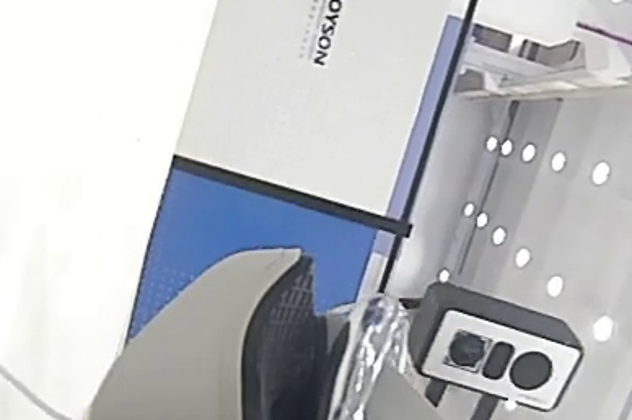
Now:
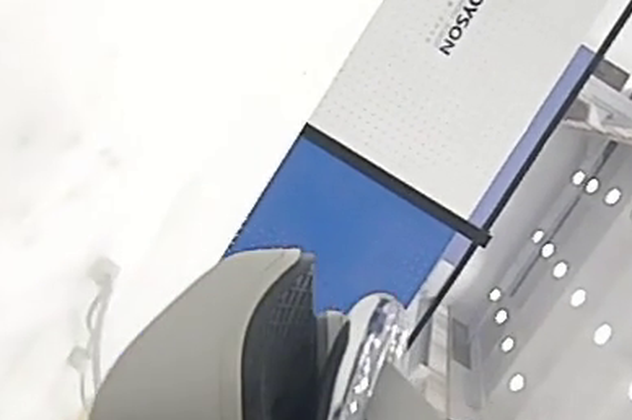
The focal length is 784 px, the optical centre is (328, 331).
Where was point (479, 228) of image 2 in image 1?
[397, 220]
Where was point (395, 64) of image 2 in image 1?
[266, 84]
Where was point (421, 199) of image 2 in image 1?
[327, 205]
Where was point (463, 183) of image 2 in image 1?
[370, 179]
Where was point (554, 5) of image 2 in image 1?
out of view
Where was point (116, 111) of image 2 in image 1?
out of view
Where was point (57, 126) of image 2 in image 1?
out of view
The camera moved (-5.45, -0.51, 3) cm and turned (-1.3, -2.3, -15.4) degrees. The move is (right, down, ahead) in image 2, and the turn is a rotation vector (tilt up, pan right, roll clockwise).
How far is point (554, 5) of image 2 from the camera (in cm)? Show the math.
Match in image 1: out of view, so can't triangulate
Depth ≈ 267.0 cm
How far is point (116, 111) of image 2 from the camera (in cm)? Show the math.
Match in image 1: out of view, so can't triangulate
Depth ≈ 25.7 cm
